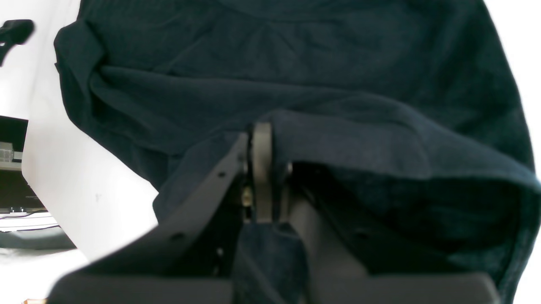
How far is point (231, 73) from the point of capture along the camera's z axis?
217 millimetres

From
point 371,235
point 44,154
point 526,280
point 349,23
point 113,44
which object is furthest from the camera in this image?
point 44,154

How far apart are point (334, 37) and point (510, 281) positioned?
176 mm

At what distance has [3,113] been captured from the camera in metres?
0.70

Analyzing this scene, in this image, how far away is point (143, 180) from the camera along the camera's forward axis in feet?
1.01

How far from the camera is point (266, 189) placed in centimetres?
9.4

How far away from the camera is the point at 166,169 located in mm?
246

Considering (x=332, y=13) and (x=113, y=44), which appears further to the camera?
(x=113, y=44)

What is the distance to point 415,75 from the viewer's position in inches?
5.64

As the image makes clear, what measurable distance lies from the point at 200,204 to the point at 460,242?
133 millimetres

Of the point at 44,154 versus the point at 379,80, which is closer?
the point at 379,80

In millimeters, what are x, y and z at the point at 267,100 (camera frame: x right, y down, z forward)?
(-3, -42, 187)

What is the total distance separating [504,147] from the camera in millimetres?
123

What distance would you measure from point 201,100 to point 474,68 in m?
0.20

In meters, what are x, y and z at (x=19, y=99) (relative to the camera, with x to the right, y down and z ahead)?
(-0.772, -0.161, 0.697)

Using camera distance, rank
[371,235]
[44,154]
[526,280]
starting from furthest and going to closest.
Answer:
[44,154] > [526,280] > [371,235]

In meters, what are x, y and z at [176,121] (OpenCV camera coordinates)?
(-0.098, -0.031, 0.238)

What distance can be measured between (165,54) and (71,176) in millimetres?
342

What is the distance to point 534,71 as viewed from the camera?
12.5 centimetres

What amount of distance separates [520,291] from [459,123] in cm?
9.7

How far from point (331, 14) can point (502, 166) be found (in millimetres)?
146

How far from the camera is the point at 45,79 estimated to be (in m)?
0.58
